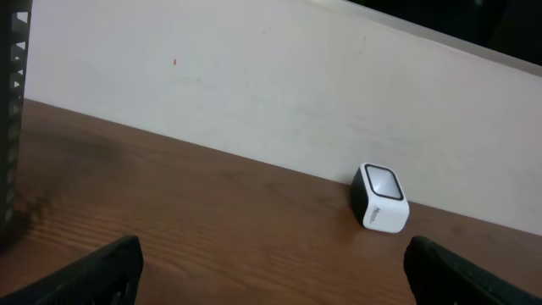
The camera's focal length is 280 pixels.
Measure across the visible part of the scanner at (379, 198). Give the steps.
Physical size ≈ 13.3 cm
Edge pixels: (373, 230), (386, 167)
Size in the image = √((386 − 373)² + (230 − 167)²) = 64 px
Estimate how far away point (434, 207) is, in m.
0.685
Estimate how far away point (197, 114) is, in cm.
58.9
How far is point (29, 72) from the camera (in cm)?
56.0
